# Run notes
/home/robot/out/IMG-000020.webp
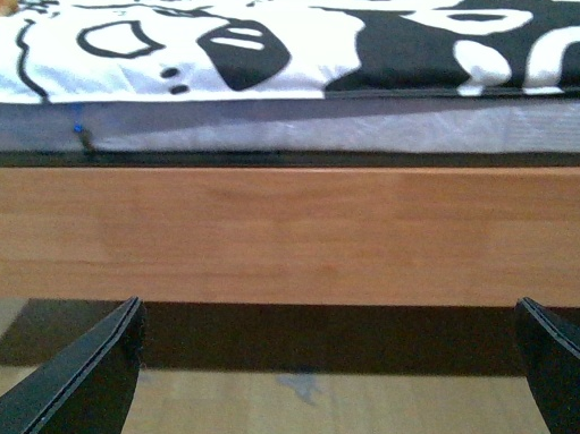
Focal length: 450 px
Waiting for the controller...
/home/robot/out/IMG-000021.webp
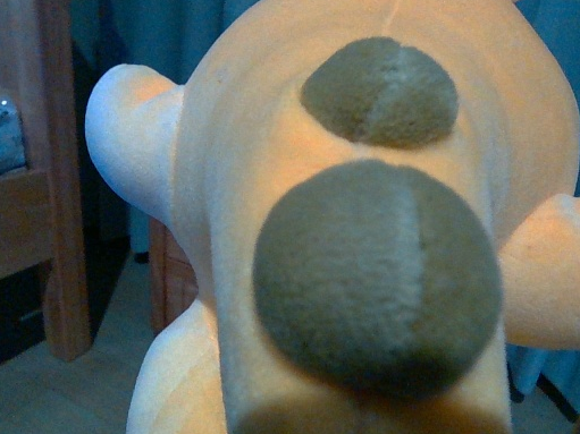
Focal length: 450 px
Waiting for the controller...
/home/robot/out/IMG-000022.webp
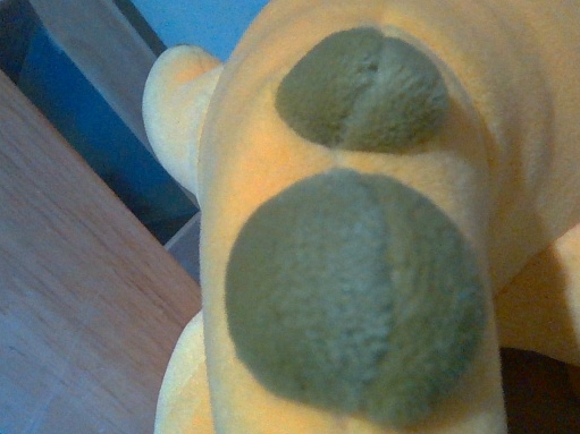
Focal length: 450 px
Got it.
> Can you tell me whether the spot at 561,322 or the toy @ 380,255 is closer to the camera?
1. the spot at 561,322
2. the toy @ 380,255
2
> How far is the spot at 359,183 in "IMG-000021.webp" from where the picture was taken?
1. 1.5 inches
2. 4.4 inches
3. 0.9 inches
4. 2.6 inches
4
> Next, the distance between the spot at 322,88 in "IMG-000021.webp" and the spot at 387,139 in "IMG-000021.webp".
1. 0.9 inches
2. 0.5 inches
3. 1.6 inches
2
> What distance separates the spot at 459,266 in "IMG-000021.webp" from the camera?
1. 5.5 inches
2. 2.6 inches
2
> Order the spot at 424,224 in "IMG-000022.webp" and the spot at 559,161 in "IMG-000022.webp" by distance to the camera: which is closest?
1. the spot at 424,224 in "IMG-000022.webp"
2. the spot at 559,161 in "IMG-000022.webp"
1
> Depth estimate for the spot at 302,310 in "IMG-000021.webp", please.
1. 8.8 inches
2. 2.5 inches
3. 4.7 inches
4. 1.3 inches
2
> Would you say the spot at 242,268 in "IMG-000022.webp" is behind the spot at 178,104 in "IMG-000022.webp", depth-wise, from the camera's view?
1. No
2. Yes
1
